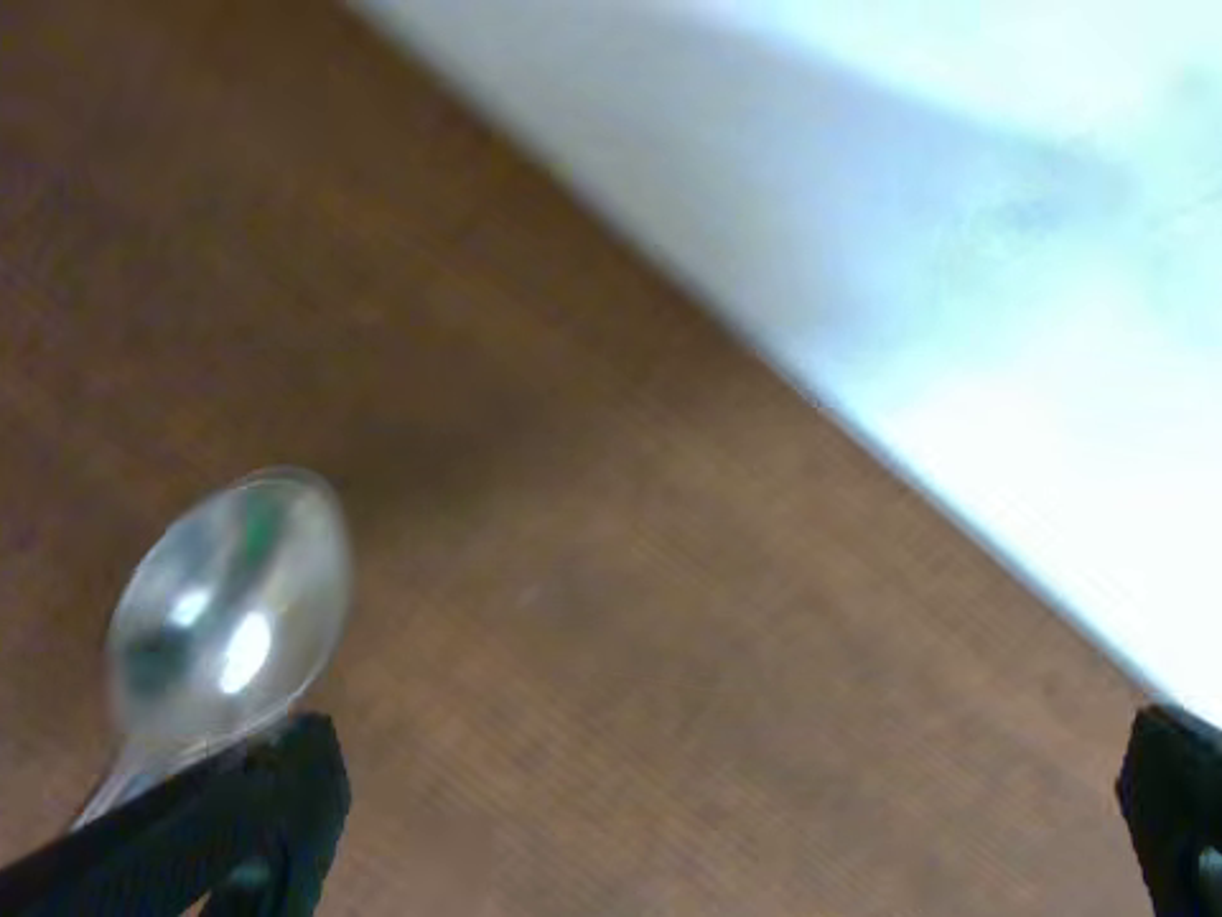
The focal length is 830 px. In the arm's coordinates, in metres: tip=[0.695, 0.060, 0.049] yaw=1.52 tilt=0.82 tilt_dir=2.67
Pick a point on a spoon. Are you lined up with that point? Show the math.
Spoon: at (235, 602)
Where the gripper would land if lowered straight down: (614, 732)
Offset right in the image: about -0.058 m
Offset up in the image: about 0.018 m
Image right, in the arm's axes = (cos(yaw), sin(yaw)) = (cos(1.52), sin(1.52)) = (0.051, 0.999)
Image up, in the arm's axes = (-sin(yaw), cos(yaw)) = (-0.999, 0.051)
Move = offset right * image right + offset up * image up = -0.058 * (0.051, 0.999) + 0.018 * (-0.999, 0.051) = (-0.021, -0.057) m
New position = tip + move = (0.695, 0.060) + (-0.021, -0.057) = (0.674, 0.003) m
Length of the move = sqrt((-0.021)^2 + (-0.057)^2) = 0.061 m
Lined up (within 0.02 m)? 0.061 >= 0.02, so no
